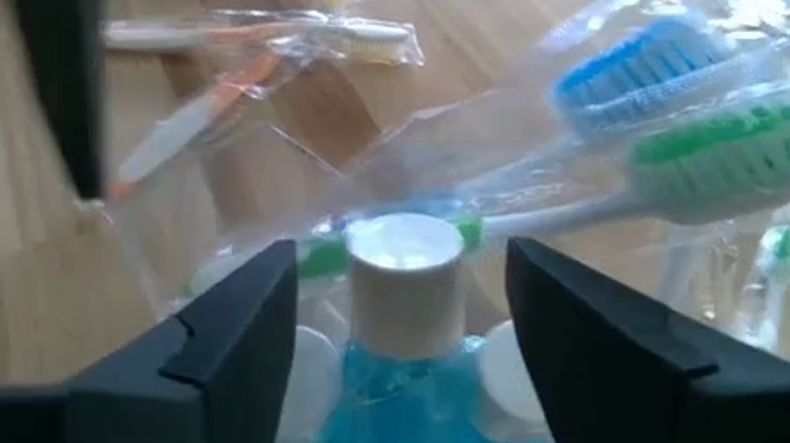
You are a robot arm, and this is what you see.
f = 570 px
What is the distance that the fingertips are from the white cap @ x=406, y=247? 14 millimetres
